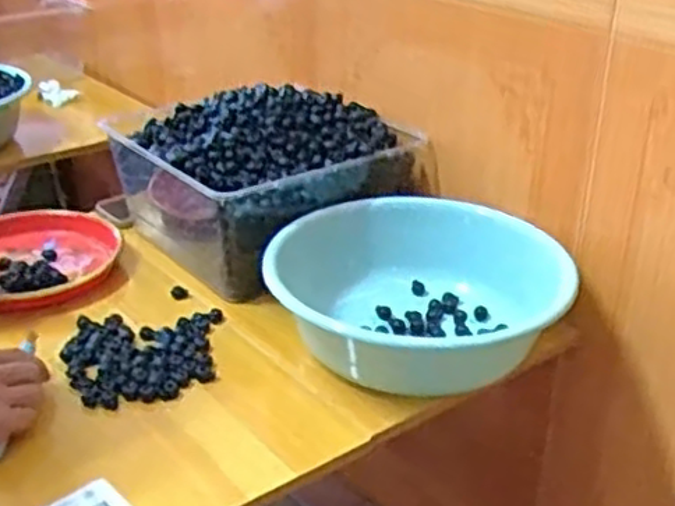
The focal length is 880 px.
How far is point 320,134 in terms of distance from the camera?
105.2 centimetres

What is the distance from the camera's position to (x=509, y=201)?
99.4 cm

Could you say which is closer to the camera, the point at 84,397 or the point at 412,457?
the point at 84,397

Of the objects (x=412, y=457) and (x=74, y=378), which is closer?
(x=74, y=378)

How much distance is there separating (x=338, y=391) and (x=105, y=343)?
0.806ft

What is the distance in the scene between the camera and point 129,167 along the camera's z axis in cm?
114.0

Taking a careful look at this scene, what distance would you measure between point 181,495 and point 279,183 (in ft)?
1.238

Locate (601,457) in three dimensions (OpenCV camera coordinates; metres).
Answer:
(0.285, 0.221, 0.946)

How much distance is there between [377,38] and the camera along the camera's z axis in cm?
110.4

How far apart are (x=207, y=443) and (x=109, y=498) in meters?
0.097

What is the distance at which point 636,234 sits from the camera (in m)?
0.856

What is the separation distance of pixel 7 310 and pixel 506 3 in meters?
0.654

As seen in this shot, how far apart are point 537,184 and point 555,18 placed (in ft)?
0.590

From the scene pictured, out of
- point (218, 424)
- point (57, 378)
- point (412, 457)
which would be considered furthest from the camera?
point (412, 457)

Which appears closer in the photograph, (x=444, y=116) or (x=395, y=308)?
(x=395, y=308)

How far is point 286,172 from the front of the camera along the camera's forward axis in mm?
1006

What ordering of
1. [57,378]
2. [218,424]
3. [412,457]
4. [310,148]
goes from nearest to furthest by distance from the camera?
[218,424] < [57,378] < [310,148] < [412,457]

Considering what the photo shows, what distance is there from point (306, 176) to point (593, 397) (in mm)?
399

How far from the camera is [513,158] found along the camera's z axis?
0.979m

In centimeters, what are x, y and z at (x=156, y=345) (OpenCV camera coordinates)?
(-18.7, 9.5, 89.8)

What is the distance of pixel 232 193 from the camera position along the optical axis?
0.930 metres

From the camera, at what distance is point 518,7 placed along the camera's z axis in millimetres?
901

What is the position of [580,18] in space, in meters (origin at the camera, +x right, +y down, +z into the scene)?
(0.231, -0.222, 0.840)
